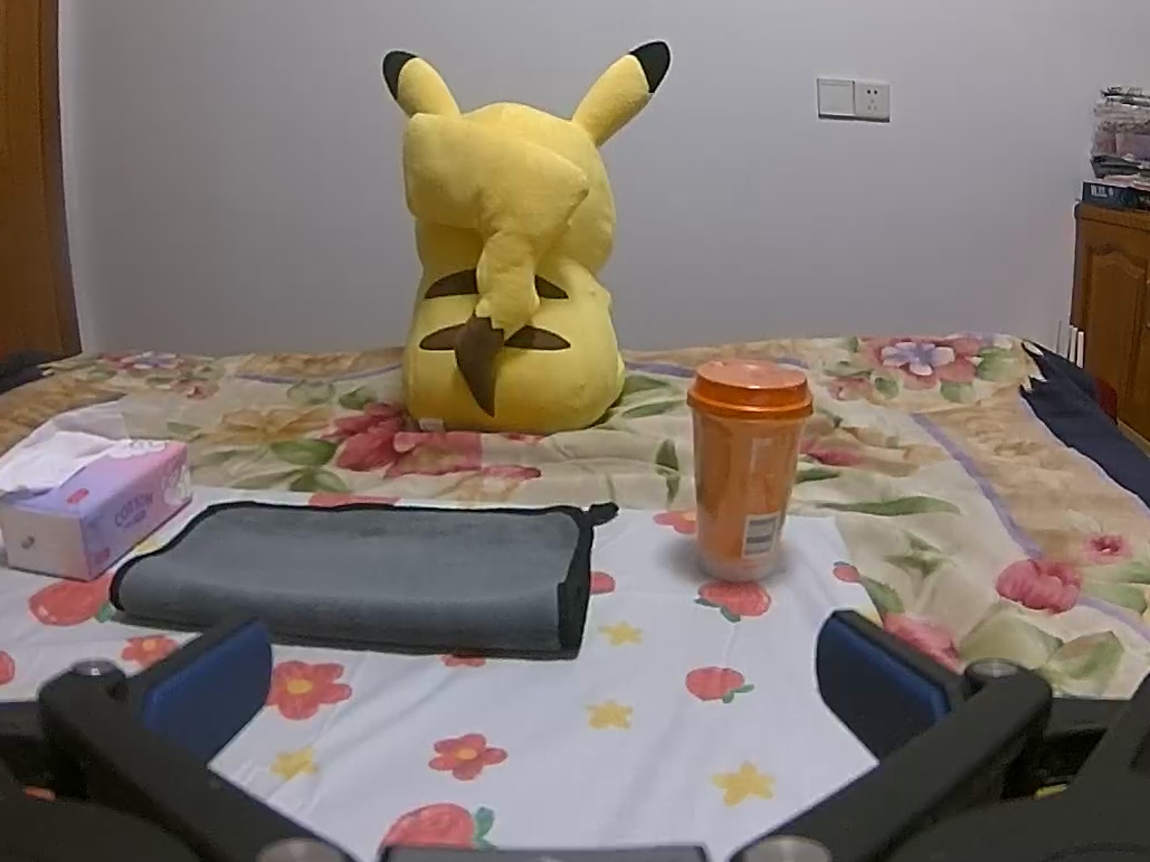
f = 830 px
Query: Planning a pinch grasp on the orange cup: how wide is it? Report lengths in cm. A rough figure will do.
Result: 6 cm
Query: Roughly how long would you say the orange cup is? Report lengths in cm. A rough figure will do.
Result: 14 cm
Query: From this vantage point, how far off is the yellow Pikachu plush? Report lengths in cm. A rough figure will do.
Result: 79 cm
